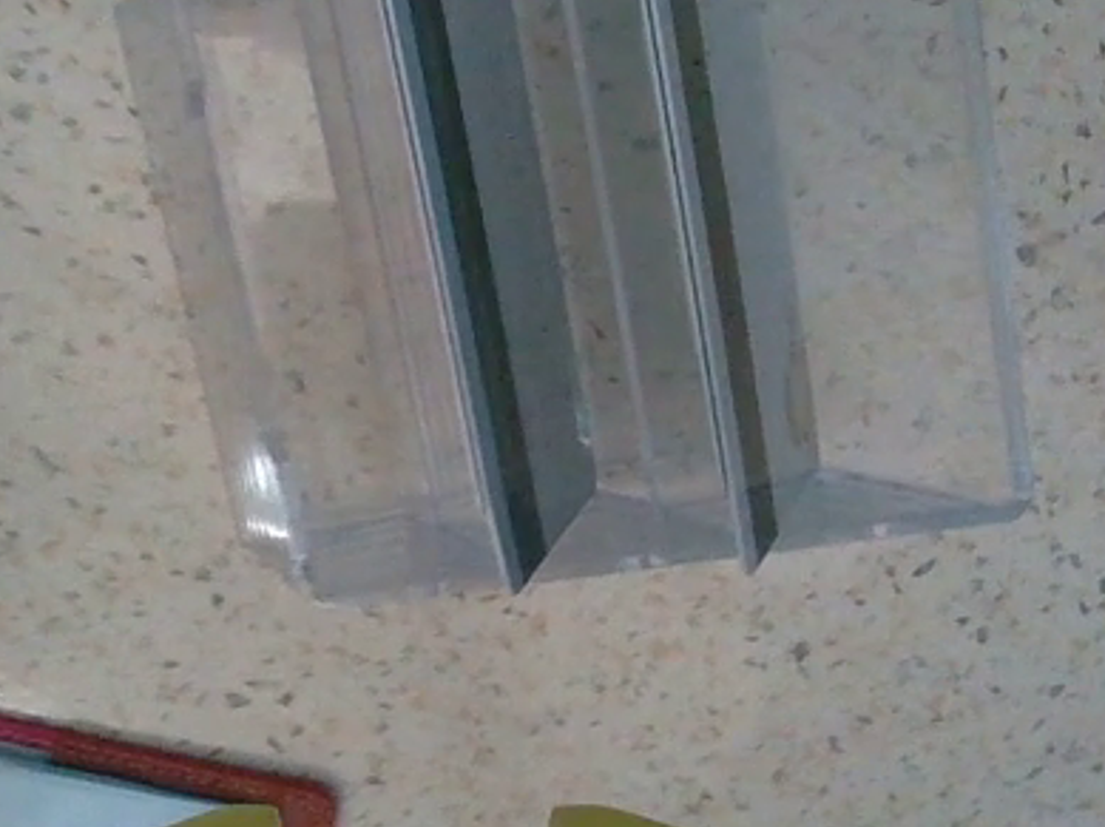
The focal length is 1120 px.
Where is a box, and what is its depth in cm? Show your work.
Position in the image: (566, 109)
Opposite edges: (167, 222), (990, 123)
Apparent size = √((990 − 167)² + (222 − 123)²) = 829 px
Real size ≈ 14.8 cm
Distance = focal length × real size / apparent size = 1120 × 14.8 / 829 = 20.0 cm
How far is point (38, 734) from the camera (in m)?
0.22
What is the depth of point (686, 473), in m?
0.21
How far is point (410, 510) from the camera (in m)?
0.21
